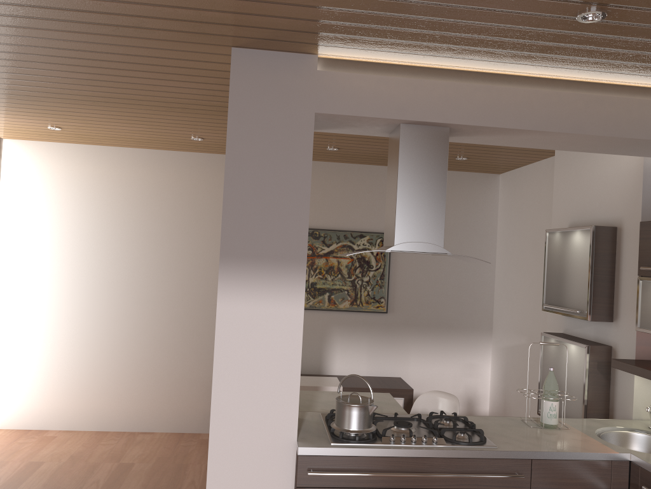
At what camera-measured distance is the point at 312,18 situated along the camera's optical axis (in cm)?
224

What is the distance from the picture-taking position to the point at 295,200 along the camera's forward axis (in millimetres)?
2617

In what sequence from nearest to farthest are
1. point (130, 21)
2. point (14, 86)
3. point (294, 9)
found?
point (294, 9), point (130, 21), point (14, 86)

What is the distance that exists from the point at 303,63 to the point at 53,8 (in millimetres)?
1064

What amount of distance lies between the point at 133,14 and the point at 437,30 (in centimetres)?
124

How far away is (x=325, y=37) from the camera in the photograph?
2418mm

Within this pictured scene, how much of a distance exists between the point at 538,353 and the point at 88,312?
4.10 m

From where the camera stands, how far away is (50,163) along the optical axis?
5321 millimetres

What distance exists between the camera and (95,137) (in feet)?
16.3

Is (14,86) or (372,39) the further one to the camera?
(14,86)

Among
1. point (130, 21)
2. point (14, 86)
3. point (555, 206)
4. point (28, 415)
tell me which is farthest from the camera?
point (28, 415)

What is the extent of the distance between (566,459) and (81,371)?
4354 mm

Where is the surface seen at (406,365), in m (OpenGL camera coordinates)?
(0.81, -1.21, -5.65)

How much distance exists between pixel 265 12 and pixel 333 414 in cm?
195

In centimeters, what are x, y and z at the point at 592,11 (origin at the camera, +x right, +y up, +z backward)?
(96, 84, -202)

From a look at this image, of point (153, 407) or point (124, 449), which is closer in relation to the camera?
point (124, 449)

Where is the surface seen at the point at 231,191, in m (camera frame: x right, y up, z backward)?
(-0.43, 0.24, -2.59)

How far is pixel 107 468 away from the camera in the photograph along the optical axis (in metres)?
4.44

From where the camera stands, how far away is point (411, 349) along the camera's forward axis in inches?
223

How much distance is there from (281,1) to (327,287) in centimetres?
372

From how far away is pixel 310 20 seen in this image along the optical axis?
2.26 meters

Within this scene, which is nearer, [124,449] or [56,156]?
[124,449]

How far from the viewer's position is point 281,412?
260cm
